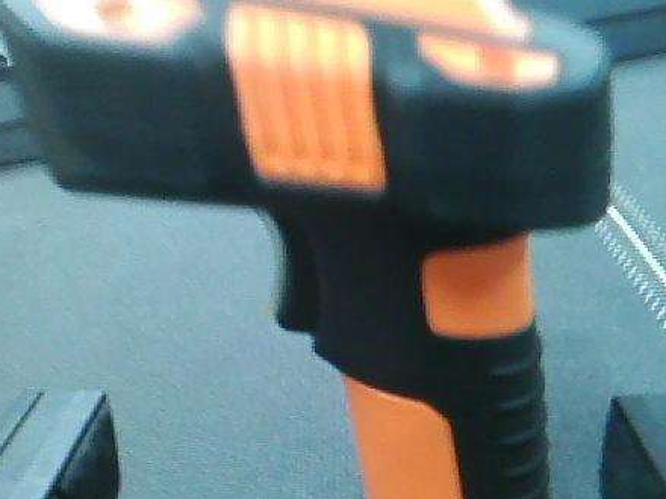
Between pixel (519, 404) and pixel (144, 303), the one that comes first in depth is pixel (519, 404).
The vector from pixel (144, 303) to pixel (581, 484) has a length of 10.1 inches.
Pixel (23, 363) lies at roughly 15.0 inches from the camera.
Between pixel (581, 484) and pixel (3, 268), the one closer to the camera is pixel (581, 484).
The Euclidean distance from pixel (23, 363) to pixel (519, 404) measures 12.0 inches.
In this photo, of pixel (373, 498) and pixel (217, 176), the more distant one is pixel (373, 498).
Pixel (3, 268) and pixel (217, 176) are 16.9 inches apart.
